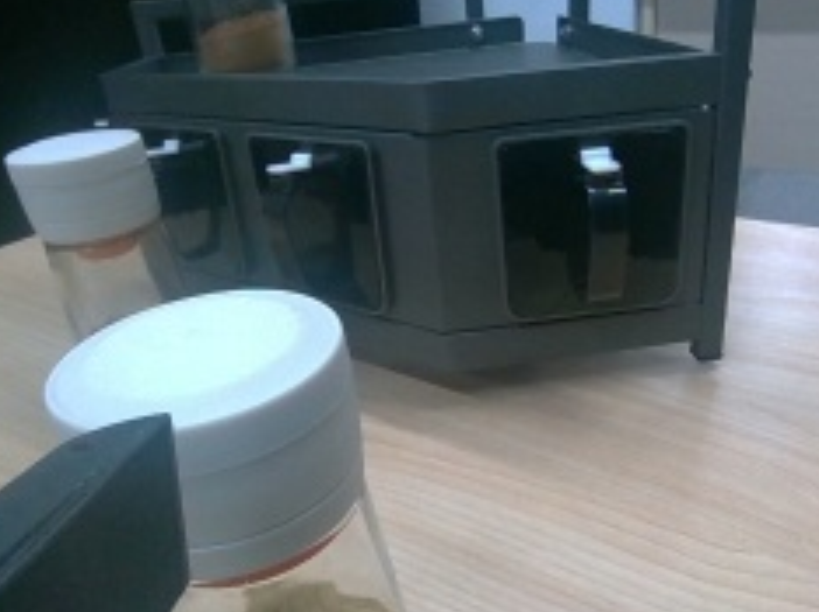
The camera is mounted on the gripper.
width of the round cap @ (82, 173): 2 inches.
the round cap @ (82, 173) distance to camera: 13 inches.
